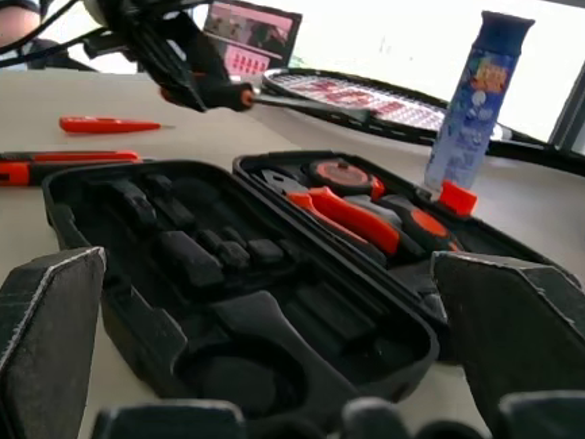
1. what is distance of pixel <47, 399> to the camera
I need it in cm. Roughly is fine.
6cm.
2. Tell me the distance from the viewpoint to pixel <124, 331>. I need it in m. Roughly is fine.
0.24m.
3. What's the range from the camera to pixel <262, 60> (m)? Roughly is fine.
1.03m.
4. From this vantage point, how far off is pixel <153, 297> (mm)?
268mm.
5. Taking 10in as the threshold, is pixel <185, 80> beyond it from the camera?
Yes.
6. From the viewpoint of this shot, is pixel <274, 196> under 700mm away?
Yes.
